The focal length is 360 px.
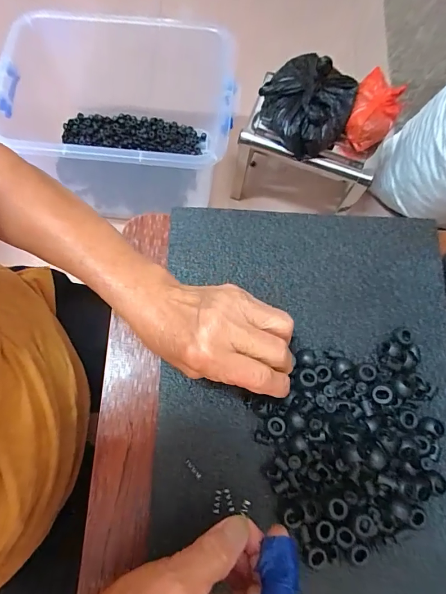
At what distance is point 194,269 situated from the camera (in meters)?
0.33

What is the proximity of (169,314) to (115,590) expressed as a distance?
0.16 metres

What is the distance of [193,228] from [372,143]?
60.7cm

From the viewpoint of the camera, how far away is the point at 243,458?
0.28 metres

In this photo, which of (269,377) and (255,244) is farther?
(255,244)

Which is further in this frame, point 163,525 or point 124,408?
point 124,408

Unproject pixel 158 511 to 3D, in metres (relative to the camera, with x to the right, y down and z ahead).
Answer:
(-0.051, 0.168, 0.263)

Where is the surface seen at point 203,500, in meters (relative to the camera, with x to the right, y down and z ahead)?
(-0.017, 0.157, 0.261)

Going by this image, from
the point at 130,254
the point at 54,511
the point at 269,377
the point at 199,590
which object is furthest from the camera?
the point at 54,511

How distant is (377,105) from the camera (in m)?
0.76

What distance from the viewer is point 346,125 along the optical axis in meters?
0.79

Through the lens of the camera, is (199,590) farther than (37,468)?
No

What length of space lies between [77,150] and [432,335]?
0.65 meters

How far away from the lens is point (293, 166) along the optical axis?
1006 mm

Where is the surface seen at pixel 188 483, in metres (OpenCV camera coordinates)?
(-0.028, 0.146, 0.266)

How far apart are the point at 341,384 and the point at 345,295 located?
0.08 metres

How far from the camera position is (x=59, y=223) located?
28.3 centimetres

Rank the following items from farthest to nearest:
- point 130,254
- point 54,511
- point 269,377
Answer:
point 54,511, point 130,254, point 269,377

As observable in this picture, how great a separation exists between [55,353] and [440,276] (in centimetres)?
37.1

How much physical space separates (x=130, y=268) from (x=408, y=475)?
0.26 meters

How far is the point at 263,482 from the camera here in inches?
10.57

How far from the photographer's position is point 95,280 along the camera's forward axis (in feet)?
0.90

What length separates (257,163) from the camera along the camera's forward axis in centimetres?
102.1
